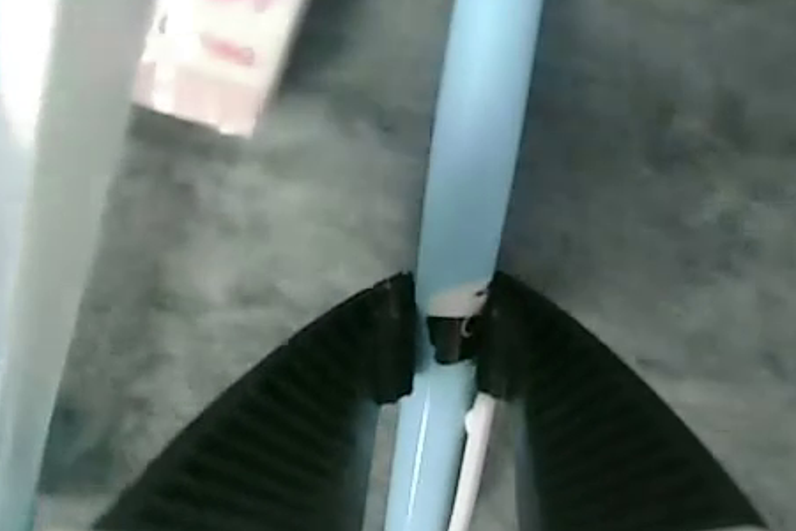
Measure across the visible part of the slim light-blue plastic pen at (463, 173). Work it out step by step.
Real size ≈ 1.2 cm
Edge pixels: (428, 168), (513, 180)
Size in the image = sqrt((513 - 428)^2 + (180 - 168)^2) = 86 px
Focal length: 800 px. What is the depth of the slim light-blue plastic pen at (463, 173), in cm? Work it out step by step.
Distance from the camera = focal length * real size / size in the image = 800 * 1.2 / 86 = 11.2 cm
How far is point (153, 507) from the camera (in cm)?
8.1
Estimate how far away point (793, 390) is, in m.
0.135
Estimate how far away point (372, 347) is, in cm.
11.3
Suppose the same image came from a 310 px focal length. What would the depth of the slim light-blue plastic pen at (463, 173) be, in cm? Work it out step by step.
Distance from the camera = focal length * real size / size in the image = 310 * 1.2 / 86 = 4.3 cm
